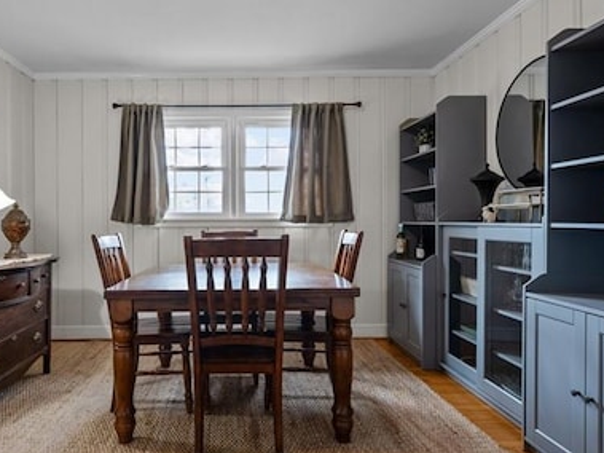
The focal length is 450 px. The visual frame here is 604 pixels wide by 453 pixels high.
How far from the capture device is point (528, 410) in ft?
7.35

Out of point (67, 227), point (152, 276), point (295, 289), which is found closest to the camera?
point (295, 289)

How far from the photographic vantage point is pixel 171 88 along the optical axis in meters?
4.04

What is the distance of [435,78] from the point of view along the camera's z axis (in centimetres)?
435

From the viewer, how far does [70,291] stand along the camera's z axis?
3.90 m

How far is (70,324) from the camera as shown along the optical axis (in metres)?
3.91

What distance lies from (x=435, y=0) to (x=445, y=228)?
1.51 metres

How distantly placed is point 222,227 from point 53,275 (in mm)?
1630

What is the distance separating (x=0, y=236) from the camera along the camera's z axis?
3259 mm

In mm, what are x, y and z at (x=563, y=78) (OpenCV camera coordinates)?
(1136, -657, 2208)

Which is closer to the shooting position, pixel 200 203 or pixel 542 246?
pixel 542 246

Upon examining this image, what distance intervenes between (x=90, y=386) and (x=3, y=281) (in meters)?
0.91

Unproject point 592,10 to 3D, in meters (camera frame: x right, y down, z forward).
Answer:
(1.47, -1.12, 2.60)

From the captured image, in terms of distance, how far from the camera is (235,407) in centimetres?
256

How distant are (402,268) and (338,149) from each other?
1.19 metres

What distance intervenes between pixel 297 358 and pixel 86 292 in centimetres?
202

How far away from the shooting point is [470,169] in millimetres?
3479

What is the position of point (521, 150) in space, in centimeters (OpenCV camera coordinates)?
(136, -48, 311)

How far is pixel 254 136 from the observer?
4214 mm

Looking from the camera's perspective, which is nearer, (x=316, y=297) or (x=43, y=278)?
(x=316, y=297)

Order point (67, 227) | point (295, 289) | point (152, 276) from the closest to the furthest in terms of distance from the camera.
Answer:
1. point (295, 289)
2. point (152, 276)
3. point (67, 227)

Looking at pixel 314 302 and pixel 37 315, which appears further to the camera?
pixel 37 315

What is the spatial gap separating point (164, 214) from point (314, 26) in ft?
6.64
